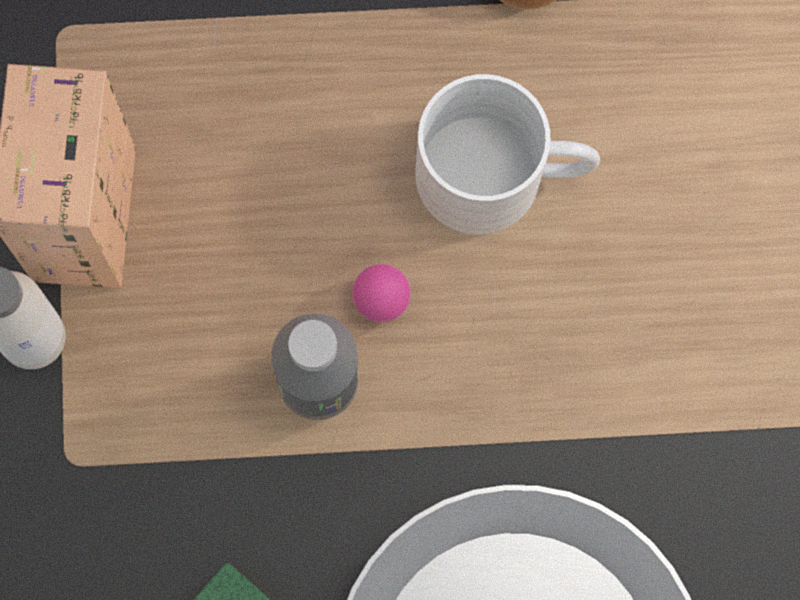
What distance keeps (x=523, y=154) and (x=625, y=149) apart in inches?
2.85

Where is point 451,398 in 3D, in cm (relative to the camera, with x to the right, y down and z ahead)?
(3.5, 6.7, 133.7)

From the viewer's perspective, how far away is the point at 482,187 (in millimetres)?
1367

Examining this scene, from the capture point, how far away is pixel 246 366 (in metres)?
1.340

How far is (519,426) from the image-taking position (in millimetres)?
1334

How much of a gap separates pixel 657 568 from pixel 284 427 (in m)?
0.267

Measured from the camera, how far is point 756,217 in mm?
1369

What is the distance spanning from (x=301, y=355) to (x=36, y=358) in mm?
203

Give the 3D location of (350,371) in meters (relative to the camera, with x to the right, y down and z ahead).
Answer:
(-0.032, 0.046, 1.251)

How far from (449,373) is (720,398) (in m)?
0.186

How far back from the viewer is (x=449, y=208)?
1321 mm

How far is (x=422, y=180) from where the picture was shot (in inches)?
52.24

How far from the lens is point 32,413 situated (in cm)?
133.2

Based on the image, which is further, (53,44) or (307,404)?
(53,44)

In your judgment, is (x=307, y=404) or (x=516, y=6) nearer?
(x=307, y=404)

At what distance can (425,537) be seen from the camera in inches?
50.81

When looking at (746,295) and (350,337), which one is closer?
(350,337)
